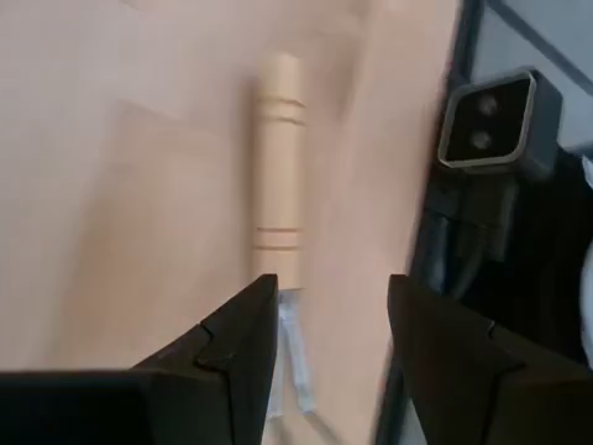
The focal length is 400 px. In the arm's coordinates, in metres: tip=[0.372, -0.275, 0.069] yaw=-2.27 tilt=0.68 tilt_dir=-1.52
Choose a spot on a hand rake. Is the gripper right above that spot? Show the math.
Hand rake: at (278, 167)
Where the gripper would land: (241, 285)
Gap right in the image ≈ 0.008 m
Gap up in the image ≈ 0.048 m
Image right, in the arm's axes = (cos(yaw), sin(yaw)) = (cos(-2.27), sin(-2.27)) = (-0.644, -0.765)
Image up, in the arm's axes = (-sin(yaw), cos(yaw)) = (0.765, -0.644)
Move = gap right × image right + gap up × image up = 0.008 × (-0.644, -0.765) + 0.048 × (0.765, -0.644) = (0.032, -0.037) m
Goal = tip + move = (0.372, -0.275) + (0.032, -0.037) = (0.404, -0.312) m
Distance to move = √(0.032² + (-0.037)²) = 0.049 m
Lined up (within 0.02 m)? 0.049 ≥ 0.02, so no
